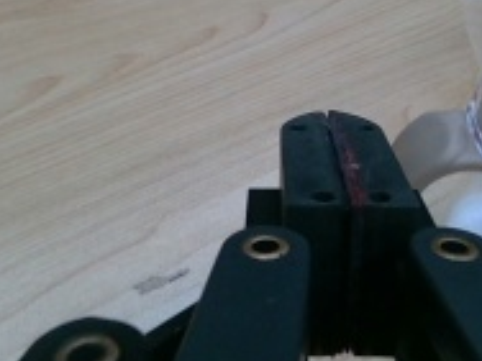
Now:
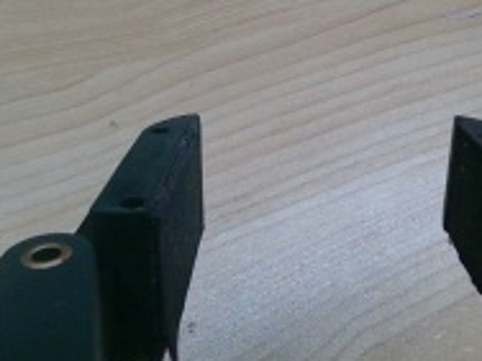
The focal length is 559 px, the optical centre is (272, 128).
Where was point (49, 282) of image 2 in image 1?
on the gripper
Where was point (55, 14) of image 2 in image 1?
out of view
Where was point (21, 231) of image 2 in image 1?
out of view
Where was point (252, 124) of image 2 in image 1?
out of view
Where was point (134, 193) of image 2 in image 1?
on the gripper
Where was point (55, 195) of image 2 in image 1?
out of view
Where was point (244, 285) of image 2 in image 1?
out of view
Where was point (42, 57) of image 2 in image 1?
out of view
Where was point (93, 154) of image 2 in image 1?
out of view
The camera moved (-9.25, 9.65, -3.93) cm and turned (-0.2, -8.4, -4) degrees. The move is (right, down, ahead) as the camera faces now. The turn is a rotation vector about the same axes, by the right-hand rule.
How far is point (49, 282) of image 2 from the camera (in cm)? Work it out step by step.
Match in image 1: it moves with the camera, so can't triangulate
Depth ≈ 6.2 cm
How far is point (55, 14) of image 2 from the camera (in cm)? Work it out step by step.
Match in image 1: out of view, so can't triangulate
Depth ≈ 21.1 cm
